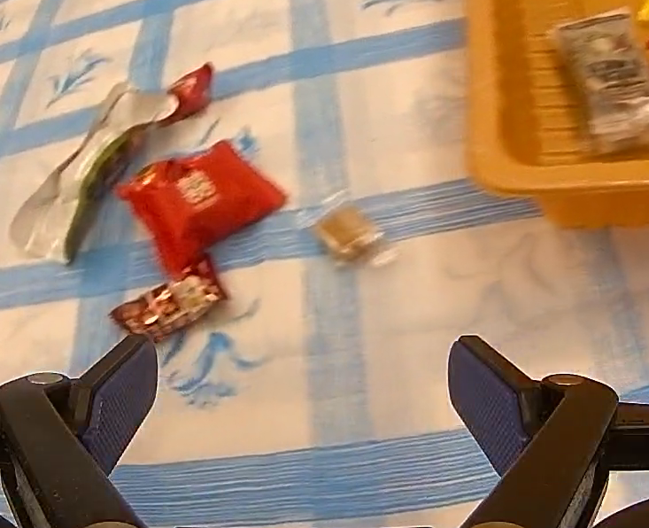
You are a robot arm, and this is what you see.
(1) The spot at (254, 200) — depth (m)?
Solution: 0.308 meters
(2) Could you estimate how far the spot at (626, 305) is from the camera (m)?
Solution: 0.246 meters
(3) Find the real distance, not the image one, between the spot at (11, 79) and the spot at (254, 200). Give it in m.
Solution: 0.273 meters
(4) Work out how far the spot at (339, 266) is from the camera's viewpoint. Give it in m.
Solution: 0.290 meters
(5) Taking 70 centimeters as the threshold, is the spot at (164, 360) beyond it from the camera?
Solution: no
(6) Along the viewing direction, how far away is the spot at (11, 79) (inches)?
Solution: 17.8 inches
